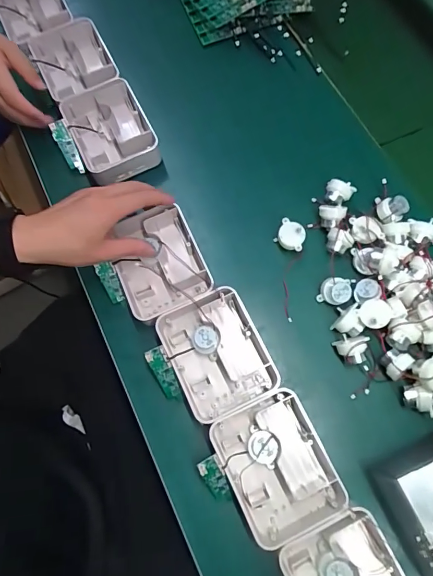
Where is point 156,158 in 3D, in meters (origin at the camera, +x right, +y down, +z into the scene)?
(-0.079, -0.173, 0.530)

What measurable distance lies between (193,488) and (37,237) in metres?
0.316

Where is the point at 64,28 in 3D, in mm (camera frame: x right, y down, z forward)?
(-221, -378, 580)

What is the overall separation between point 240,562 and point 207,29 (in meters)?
0.715

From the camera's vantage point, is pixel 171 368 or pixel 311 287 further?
pixel 311 287

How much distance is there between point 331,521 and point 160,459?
189 millimetres

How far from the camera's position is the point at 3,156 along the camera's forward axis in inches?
42.56

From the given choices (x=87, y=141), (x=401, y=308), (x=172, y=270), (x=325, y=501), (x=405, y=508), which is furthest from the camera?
(x=87, y=141)

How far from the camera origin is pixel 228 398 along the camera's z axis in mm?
450

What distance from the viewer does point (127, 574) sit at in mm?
437

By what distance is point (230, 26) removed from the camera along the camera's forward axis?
0.603 m

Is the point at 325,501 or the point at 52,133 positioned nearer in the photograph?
the point at 325,501

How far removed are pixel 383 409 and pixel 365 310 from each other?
0.114m

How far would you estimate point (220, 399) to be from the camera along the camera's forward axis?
1.482 ft

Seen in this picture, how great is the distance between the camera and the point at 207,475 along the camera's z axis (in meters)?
0.394

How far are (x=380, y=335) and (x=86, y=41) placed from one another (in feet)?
1.938

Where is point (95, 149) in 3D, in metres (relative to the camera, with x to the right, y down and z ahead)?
(-0.171, -0.197, 0.565)

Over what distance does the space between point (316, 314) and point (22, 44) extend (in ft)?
1.853

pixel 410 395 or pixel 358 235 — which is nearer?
pixel 410 395

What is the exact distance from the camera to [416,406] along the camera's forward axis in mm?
425

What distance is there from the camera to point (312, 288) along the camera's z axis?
48.7 cm

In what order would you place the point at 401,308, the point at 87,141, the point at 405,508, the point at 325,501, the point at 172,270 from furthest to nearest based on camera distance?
the point at 87,141, the point at 172,270, the point at 401,308, the point at 325,501, the point at 405,508

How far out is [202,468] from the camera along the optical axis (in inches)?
15.38
